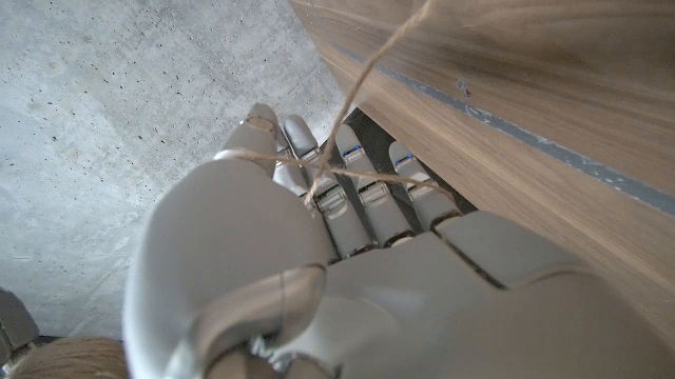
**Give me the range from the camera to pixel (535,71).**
Pixel (535,71) is at a depth of 17.3 centimeters.

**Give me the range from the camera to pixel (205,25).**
Pixel (205,25) is at a depth of 63.9 centimeters.

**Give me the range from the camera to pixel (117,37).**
Pixel (117,37) is at a depth of 58.8 centimeters.

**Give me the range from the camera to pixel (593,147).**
Pixel (593,147) is at a depth of 17.4 centimeters.

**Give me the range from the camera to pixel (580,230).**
Pixel (580,230) is at a depth of 24.6 centimeters.

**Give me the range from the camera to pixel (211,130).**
Pixel (211,130) is at a depth of 79.5 centimeters.

